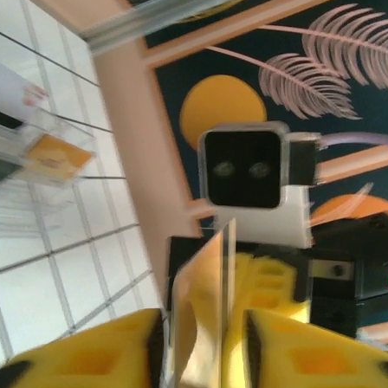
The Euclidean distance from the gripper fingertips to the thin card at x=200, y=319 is 0.5 inches.
